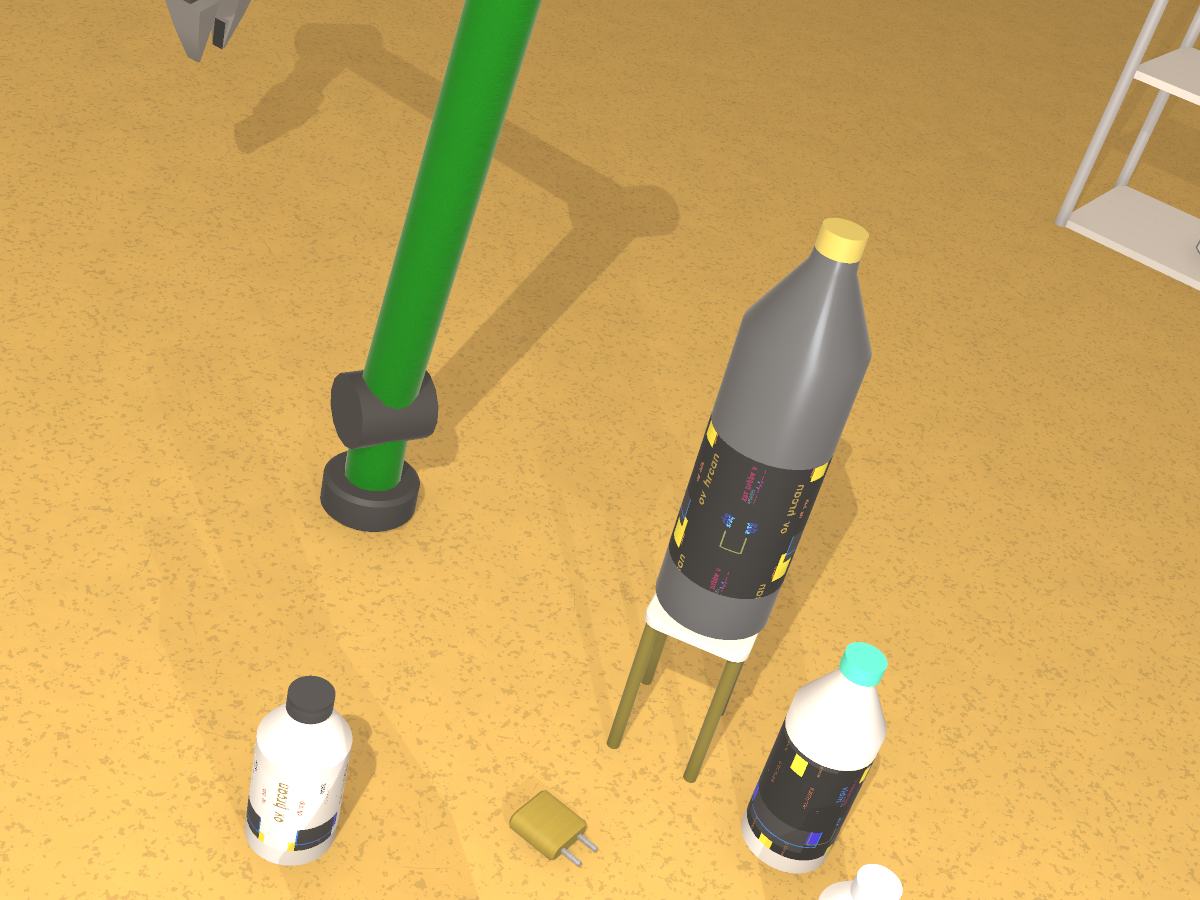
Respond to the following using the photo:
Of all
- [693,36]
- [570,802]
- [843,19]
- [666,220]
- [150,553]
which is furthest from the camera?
[843,19]

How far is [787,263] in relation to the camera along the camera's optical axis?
1899 mm

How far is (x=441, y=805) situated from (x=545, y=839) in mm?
81

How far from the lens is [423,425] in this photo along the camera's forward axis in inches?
47.17

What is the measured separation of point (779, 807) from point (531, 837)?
0.18m

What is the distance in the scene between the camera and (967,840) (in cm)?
109.4

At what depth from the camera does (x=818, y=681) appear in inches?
38.46

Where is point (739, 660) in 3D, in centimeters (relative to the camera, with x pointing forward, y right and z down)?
(100.0, 10.0, 15.1)

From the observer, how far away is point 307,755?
88.3cm

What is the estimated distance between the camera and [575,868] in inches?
38.79

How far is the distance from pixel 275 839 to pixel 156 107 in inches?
48.39

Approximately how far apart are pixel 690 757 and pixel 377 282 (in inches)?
29.82

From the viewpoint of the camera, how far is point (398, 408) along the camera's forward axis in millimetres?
1177

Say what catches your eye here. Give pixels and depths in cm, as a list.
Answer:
- plug (550, 826): 99.0 cm

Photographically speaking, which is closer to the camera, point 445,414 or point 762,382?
point 762,382

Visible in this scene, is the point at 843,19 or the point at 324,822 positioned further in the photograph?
the point at 843,19

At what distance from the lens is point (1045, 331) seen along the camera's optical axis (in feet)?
6.26

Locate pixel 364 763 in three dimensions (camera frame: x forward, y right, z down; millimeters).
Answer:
(1019, -173, 230)
